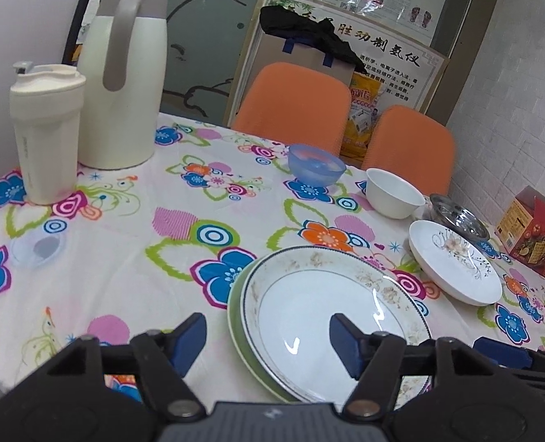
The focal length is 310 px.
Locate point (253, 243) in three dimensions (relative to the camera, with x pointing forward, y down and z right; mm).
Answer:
(330, 24, -21)

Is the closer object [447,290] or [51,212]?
[51,212]

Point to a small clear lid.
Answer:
[38,251]

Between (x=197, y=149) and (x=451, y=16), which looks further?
(x=451, y=16)

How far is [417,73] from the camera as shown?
126.2cm

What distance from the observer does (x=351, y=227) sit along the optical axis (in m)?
0.421

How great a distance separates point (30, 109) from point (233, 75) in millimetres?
1363

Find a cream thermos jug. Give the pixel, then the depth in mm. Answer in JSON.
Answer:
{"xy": [124, 75], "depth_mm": 280}

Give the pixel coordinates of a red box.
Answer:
(541, 234)

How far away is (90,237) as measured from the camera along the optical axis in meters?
0.263

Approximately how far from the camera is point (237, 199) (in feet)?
1.303

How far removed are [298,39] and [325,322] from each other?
1.185 metres

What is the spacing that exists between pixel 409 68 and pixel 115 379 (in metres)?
1.586

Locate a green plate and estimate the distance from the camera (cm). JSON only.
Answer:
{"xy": [234, 320], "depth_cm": 21.5}

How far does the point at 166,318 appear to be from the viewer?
222 millimetres

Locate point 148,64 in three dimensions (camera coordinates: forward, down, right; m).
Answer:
(0.321, -0.197, -0.152)

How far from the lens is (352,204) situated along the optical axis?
0.480 meters

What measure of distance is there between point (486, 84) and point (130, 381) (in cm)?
157.1

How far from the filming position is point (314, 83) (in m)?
0.950

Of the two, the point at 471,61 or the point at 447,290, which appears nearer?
the point at 447,290

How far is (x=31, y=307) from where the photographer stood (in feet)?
0.589

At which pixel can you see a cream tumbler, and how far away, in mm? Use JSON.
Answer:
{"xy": [46, 128], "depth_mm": 231}
